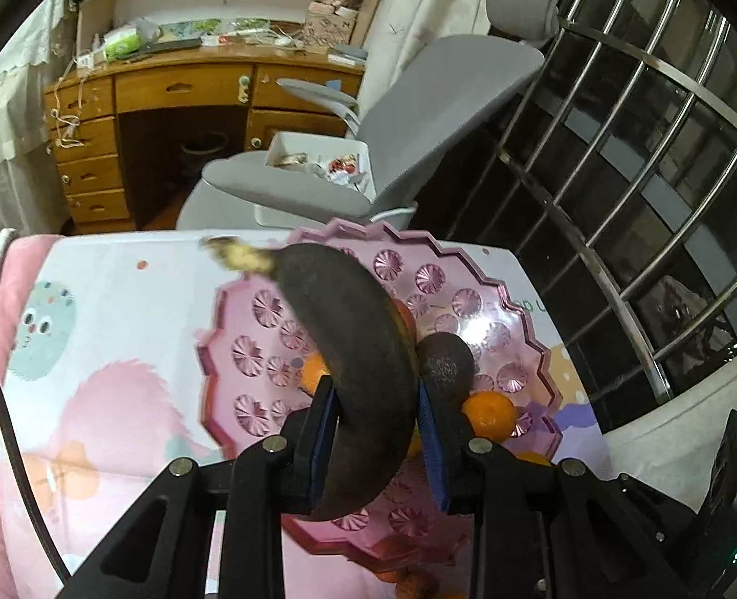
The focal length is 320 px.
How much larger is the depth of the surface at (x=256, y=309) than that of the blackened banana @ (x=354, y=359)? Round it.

5 inches

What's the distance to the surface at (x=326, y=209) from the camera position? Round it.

15 inches

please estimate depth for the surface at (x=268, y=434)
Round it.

7 inches

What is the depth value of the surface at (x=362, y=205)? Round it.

16 inches

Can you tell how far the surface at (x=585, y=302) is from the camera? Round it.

18 inches

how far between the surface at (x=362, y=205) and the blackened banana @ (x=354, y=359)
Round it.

14 inches

